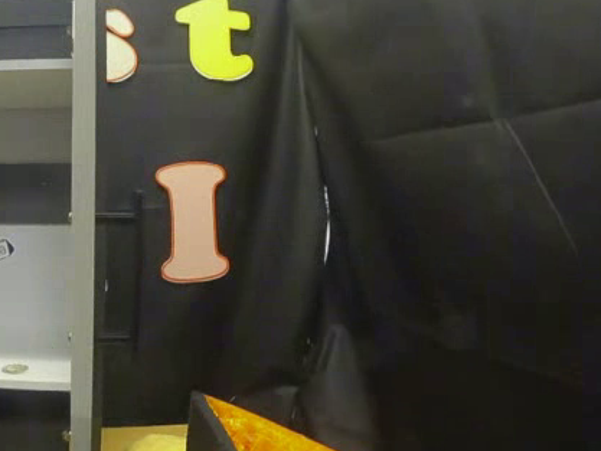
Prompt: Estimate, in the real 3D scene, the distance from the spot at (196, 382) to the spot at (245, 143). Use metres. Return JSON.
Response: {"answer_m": 0.653}

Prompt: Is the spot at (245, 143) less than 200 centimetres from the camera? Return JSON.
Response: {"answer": true}

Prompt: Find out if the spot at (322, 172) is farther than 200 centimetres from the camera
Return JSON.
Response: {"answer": false}

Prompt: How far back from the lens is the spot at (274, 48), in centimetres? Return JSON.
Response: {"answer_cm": 116.2}

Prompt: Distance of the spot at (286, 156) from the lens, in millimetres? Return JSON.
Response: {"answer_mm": 1129}

